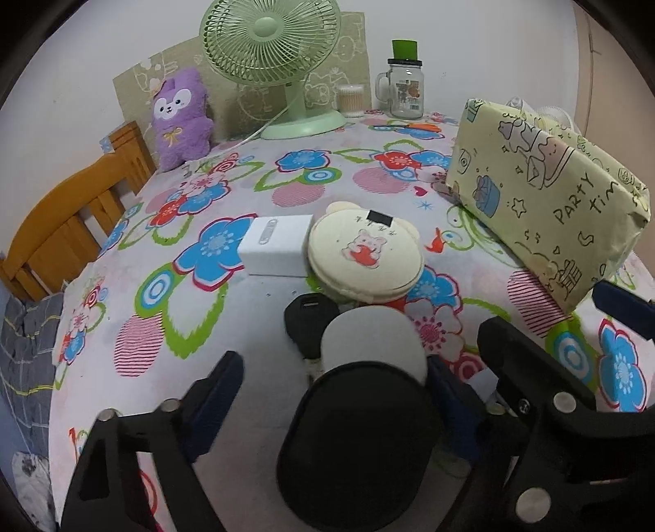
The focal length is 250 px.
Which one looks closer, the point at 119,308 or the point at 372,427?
the point at 372,427

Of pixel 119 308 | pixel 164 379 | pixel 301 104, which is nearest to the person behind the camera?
pixel 164 379

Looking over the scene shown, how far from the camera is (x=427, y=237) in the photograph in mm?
179

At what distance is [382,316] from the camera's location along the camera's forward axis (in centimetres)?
11.9

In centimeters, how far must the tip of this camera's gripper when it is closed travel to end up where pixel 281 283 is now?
5.9

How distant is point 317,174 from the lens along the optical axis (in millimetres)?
265

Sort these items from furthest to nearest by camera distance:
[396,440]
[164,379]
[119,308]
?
[119,308], [164,379], [396,440]

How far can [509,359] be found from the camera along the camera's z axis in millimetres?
62

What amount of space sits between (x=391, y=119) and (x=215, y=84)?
0.40 m

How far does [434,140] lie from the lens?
1.078ft

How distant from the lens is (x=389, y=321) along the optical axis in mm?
116

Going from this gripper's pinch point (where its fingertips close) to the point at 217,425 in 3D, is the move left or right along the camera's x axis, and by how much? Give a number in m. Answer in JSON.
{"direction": "left", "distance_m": 0.041}

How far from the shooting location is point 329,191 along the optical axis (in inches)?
9.28

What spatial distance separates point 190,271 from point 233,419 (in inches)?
5.03

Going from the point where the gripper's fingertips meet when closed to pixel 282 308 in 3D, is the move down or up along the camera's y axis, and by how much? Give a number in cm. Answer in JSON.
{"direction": "up", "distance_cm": 2.1}

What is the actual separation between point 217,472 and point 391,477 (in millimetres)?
85

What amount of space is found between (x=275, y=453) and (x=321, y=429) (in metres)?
0.04

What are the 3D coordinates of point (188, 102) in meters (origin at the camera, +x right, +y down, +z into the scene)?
(-0.273, -0.355, 0.331)

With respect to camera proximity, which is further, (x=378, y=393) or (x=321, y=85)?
(x=321, y=85)

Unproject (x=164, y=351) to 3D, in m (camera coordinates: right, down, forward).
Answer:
(-0.110, 0.043, 0.137)

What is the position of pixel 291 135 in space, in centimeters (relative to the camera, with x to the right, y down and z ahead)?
(-6.8, -26.4, 38.0)

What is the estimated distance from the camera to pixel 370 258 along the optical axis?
0.15 meters

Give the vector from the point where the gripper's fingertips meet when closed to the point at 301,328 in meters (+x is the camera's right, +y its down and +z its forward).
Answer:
(-0.016, -0.012, 0.004)

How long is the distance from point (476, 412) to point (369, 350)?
0.175 feet

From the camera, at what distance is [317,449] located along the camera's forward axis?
7.7 centimetres

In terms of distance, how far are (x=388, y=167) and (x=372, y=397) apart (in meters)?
0.26

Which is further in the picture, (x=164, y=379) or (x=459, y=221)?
(x=459, y=221)
